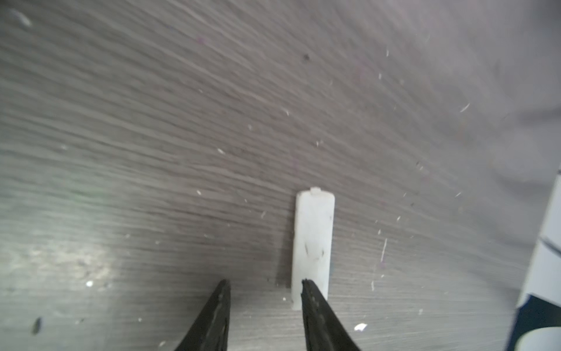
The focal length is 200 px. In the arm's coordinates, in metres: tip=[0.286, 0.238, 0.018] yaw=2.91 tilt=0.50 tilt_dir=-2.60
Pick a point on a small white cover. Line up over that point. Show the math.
Small white cover: pixel (312, 239)
Spot straight below the gripper: (258, 276)
Error right in the picture ≈ 0.032 m
Error up in the picture ≈ 0.015 m
Picture right, in the arm's axes = (cos(yaw), sin(yaw)) = (cos(2.91), sin(2.91)) = (-0.973, 0.230)
Picture up, in the arm's axes = (-sin(yaw), cos(yaw)) = (-0.230, -0.973)
Move = error right * picture right + error up * picture up = 0.032 * (-0.973, 0.230) + 0.015 * (-0.230, -0.973) = (-0.035, -0.007) m
New position = tip + move = (0.286, 0.238) + (-0.035, -0.007) = (0.251, 0.231) m
Distance to move = sqrt((-0.035)^2 + (-0.007)^2) = 0.036 m
Lined up to begin with (within 0.02 m)? 0.036 >= 0.02, so no
